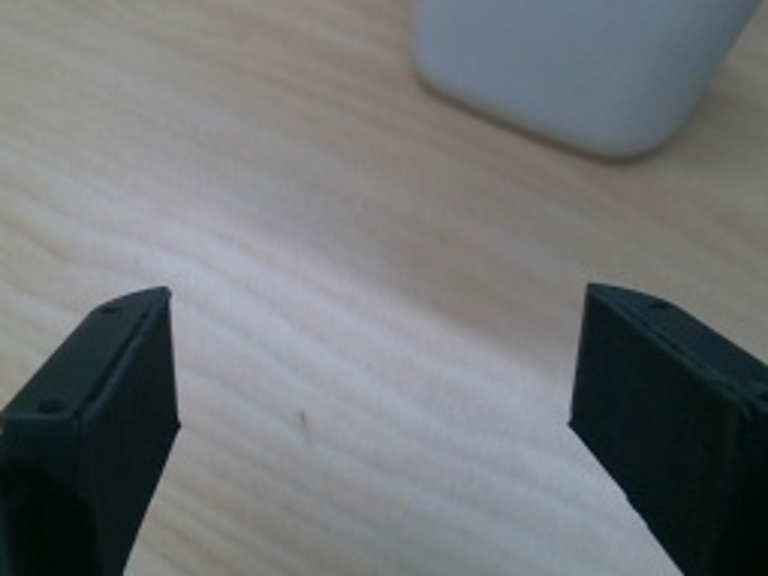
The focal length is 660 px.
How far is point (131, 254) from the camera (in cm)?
20.8
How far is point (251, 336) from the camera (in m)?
0.191
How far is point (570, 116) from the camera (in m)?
0.225
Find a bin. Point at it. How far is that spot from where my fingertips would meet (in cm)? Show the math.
Where the fingertips would meet: pixel (372, 327), depth ~ 11.2 cm
Bin: pixel (588, 19), depth ~ 19.8 cm
Ahead = object depth - fingertip depth = 19.8 - 11.2 = 8.6 cm
Right of the fingertips ~ 7.3 cm
Down from the fingertips ~ -8.8 cm
Distance = sqrt(ahead**2 + right**2 + down**2) = sqrt(8.6**2 + 7.3**2 + (-8.8)**2) = 14.3 cm
